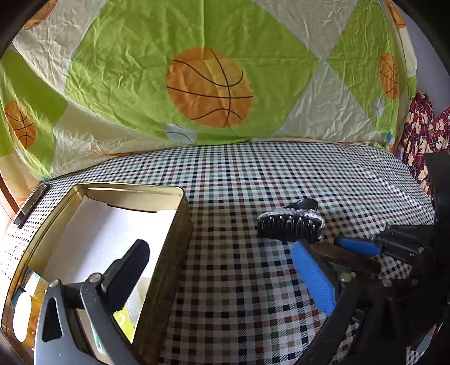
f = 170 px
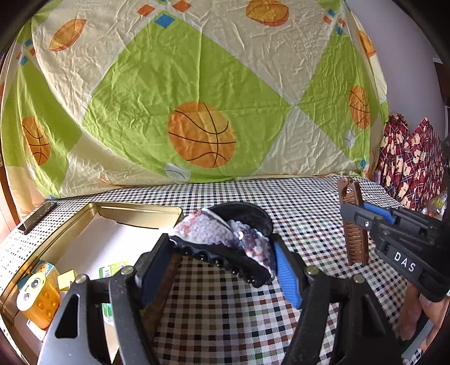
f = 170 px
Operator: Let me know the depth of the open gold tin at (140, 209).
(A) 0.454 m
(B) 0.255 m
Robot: B
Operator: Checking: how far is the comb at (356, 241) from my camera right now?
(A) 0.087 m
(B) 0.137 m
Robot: B
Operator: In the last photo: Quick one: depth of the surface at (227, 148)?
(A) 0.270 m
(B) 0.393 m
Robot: B
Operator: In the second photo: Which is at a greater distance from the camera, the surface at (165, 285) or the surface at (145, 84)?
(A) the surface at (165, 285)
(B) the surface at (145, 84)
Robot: B
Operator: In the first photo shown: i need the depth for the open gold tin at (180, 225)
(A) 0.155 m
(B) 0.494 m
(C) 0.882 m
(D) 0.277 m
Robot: A
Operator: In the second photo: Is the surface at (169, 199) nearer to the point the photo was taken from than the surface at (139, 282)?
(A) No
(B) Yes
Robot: A
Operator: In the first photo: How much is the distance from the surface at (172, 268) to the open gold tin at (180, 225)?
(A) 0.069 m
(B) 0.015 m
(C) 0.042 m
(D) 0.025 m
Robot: C
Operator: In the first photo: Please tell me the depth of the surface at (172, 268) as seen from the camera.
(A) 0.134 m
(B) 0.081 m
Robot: A
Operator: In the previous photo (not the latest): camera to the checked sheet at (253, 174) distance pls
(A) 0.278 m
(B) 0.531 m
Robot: A
